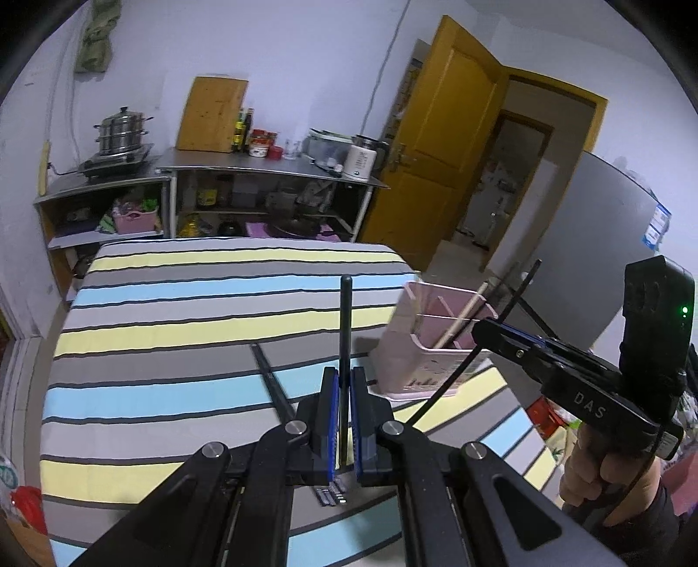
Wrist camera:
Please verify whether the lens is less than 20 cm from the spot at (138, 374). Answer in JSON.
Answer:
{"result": false}
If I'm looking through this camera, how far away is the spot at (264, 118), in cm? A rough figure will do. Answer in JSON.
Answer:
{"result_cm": 121}
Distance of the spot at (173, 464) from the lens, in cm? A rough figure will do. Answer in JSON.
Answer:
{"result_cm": 20}
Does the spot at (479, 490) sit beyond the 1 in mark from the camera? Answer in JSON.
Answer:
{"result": true}
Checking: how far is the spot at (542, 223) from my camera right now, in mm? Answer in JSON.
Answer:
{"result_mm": 2188}
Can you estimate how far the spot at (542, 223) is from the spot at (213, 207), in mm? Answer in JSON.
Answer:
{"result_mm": 2982}
